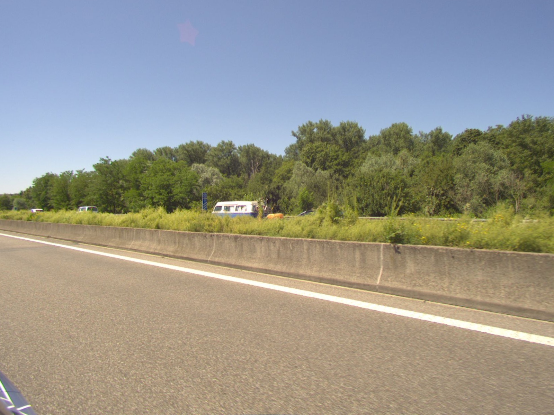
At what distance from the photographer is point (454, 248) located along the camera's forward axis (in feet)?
20.2

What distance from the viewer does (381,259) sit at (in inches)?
259

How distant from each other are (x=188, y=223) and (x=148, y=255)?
2.10 meters

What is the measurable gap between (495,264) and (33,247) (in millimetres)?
15973

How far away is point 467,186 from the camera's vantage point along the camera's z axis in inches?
1654

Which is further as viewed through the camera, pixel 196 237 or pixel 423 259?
pixel 196 237

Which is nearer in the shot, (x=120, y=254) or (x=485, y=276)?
(x=485, y=276)

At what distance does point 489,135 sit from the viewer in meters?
59.7

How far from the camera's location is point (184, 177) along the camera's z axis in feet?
183

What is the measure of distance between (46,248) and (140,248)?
4.29 meters

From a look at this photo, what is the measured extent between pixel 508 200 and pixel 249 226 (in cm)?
3891

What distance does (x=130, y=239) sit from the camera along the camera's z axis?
521 inches

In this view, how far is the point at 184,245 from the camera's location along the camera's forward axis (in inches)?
428

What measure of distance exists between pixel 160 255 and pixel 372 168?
5604 cm

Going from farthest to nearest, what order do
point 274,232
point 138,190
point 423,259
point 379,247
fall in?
point 138,190 > point 274,232 > point 379,247 > point 423,259

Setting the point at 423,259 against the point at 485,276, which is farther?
the point at 423,259

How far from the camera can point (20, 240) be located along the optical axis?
17.1 metres

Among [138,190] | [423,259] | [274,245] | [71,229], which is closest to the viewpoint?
[423,259]

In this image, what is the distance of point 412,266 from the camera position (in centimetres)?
624

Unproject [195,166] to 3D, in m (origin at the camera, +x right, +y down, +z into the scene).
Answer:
(-16.21, -7.89, 68.29)

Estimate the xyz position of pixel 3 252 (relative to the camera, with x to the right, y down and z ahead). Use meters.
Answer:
(-9.76, 1.57, 12.10)

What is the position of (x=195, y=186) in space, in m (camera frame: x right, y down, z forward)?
(-13.56, -3.31, 56.69)

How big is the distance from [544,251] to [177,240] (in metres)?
9.30
